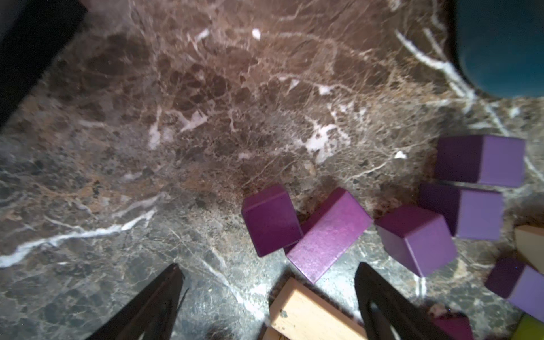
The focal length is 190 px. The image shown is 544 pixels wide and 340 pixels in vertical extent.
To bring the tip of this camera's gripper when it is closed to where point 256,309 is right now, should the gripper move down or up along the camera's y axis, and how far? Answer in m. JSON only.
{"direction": "down", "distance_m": 0.050}

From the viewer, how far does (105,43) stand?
0.421ft

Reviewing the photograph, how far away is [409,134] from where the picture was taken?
146mm

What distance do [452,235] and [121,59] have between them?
0.799 feet

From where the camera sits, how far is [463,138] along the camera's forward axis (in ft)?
0.424

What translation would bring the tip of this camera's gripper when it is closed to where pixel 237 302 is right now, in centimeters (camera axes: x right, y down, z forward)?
(-2.2, 4.4, 4.5)

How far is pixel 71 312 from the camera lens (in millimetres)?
132

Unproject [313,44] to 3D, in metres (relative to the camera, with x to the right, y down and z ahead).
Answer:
(0.034, -0.082, 0.139)

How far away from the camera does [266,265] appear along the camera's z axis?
141 millimetres

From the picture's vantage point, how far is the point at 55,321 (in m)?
0.131

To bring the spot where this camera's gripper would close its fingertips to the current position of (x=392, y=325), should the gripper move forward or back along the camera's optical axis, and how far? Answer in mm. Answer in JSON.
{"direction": "back", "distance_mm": 27}

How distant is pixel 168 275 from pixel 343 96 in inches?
5.84

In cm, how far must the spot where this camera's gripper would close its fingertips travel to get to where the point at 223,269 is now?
5.8

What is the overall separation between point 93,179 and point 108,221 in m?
0.029

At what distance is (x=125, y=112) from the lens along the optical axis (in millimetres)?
131

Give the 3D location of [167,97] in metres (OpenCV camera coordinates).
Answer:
(-0.069, -0.044, 0.132)

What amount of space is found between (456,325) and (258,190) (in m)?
0.180

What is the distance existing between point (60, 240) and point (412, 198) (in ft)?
0.839

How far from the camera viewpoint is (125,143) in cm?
13.1

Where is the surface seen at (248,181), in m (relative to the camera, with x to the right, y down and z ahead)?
(-0.013, 0.011, 0.138)

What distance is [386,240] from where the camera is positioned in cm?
13.8
